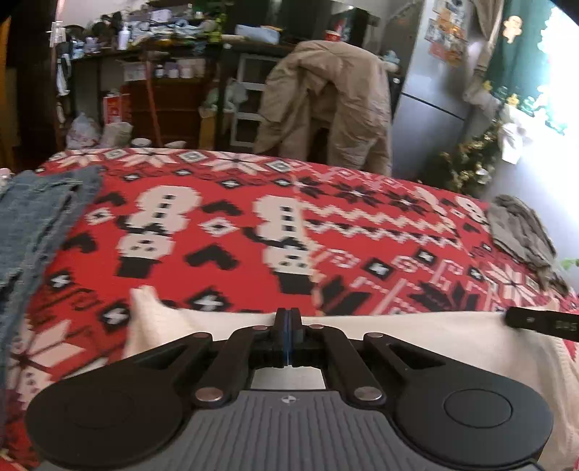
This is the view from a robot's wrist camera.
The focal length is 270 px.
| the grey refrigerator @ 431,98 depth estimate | 1.226 metres |
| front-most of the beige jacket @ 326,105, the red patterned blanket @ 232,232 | the red patterned blanket |
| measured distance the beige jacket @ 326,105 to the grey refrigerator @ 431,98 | 0.810 metres |
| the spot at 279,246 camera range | 0.244 metres |
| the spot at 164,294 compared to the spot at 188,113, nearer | the spot at 164,294 |
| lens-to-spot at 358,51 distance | 0.760 metres |
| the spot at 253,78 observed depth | 1.473 metres |
